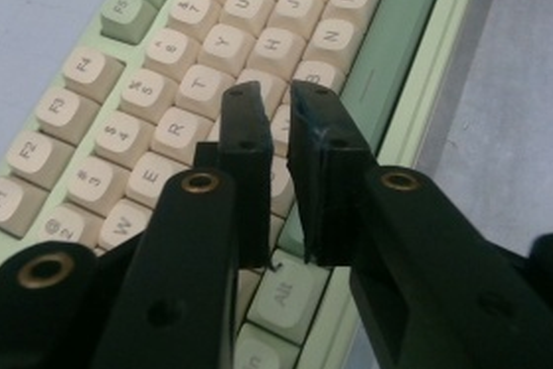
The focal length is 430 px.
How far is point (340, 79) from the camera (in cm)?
14.9
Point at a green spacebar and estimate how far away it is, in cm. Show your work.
Pixel: (390, 42)
Edges: (364, 41), (412, 60)
Apparent size = sqrt((412 - 364)**2 + (60 - 41)**2) = 52 px
True size ~ 1.8 cm
Depth = focal length * true size / apparent size = 430 * 1.8 / 52 = 14.9 cm
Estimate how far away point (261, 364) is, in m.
0.12
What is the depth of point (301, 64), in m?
0.15
